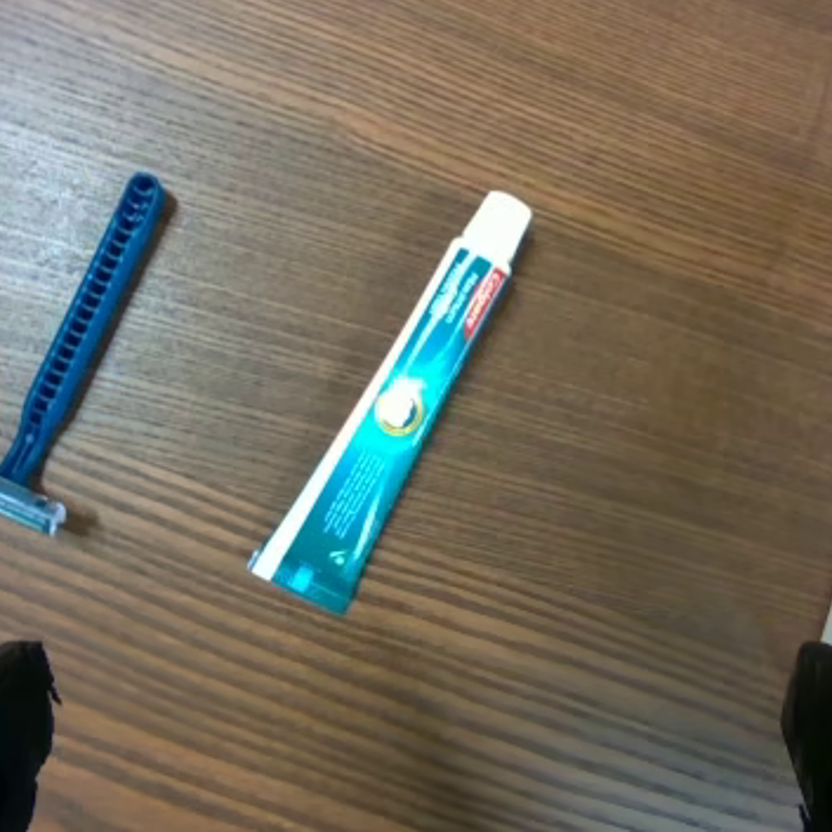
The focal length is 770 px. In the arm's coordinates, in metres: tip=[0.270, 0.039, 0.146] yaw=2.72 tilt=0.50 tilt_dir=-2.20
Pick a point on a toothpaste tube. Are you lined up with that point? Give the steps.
Toothpaste tube: at (309, 559)
Going straight down, the gripper lands at: (367, 529)
Gap right in the picture ≈ -0.019 m
Gap up in the picture ≈ -0.010 m
Picture right, in the arm's axes = (cos(yaw), sin(yaw)) = (cos(2.72), sin(2.72)) = (-0.912, 0.409)
Picture up, in the arm's axes = (-sin(yaw), cos(yaw)) = (-0.409, -0.912)
Move = gap right × picture right + gap up × picture up = -0.019 × (-0.912, 0.409) + (-0.010) × (-0.409, -0.912) = (0.021, 0.001) m
Target = tip + move = (0.270, 0.039) + (0.021, 0.001) = (0.291, 0.040) m
Length of the move = √(0.021² + 0.001²) = 0.021 m
Lined up (within 0.02 m)? 0.021 ≥ 0.02, so no
